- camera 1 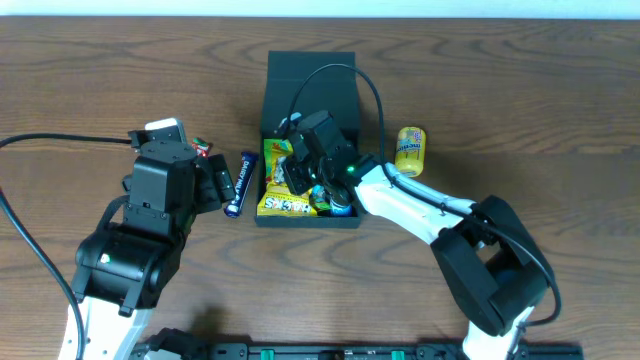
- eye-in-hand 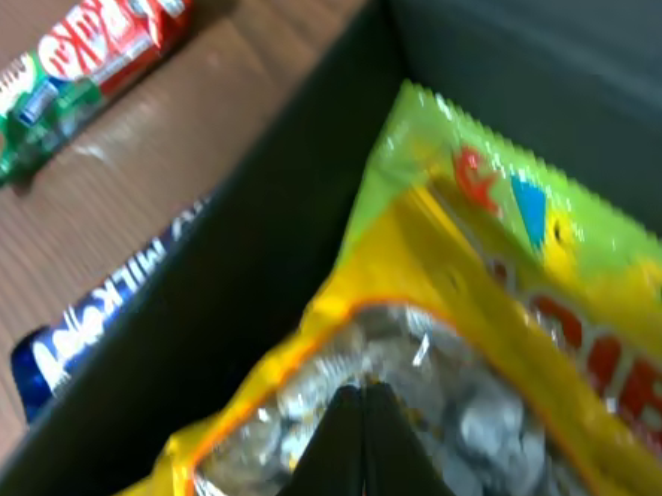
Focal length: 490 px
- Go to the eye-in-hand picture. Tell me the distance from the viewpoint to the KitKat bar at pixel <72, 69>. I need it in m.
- The KitKat bar at pixel <72, 69> sits about 0.204 metres away.
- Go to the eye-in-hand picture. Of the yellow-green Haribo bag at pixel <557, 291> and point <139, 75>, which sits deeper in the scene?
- I think point <139, 75>.
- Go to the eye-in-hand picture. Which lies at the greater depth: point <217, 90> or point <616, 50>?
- Looks like point <217, 90>.
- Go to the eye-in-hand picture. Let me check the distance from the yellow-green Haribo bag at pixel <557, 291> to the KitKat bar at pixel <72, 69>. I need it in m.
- About 0.204 metres, straight-line.
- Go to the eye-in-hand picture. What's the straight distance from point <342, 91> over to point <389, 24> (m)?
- About 0.018 metres, straight-line.
